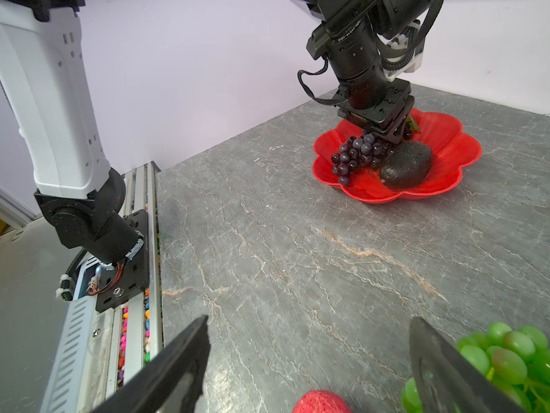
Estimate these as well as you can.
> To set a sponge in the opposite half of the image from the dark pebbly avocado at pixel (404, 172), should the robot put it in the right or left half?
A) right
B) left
B) left
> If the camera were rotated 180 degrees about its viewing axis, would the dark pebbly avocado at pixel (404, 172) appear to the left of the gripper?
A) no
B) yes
B) yes
